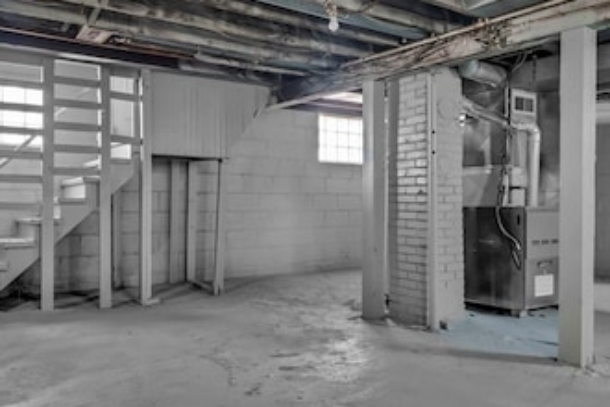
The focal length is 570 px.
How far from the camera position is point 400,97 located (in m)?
5.11

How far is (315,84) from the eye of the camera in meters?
5.87

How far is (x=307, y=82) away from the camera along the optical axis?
19.7 ft

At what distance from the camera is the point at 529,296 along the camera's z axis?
5.29 meters

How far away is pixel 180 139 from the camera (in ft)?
19.5

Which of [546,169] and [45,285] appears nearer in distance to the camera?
[45,285]

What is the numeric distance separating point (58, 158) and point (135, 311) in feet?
8.50

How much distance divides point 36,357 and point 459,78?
406 cm

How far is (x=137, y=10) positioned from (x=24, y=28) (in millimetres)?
1226

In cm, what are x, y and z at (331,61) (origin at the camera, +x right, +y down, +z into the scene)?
(23, -130, 540)

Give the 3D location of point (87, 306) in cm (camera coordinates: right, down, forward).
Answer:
(-214, 101, 541)

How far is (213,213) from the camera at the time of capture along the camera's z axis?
7.01m

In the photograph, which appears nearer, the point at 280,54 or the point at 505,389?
the point at 505,389

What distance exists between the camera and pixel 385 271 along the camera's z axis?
5.06 meters

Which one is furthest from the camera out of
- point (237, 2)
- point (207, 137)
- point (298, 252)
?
point (298, 252)

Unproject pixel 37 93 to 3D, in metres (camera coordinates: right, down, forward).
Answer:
(-2.93, -1.19, 6.15)

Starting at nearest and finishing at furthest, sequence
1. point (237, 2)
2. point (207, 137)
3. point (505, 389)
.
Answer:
point (505, 389) < point (237, 2) < point (207, 137)

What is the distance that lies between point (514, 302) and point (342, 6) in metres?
3.10

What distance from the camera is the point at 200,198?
701 cm

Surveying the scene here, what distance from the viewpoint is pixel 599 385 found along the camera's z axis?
3.30 metres

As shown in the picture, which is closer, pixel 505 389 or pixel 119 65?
pixel 505 389

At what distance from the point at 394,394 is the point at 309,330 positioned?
1596 mm

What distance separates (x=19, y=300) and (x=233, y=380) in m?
3.32
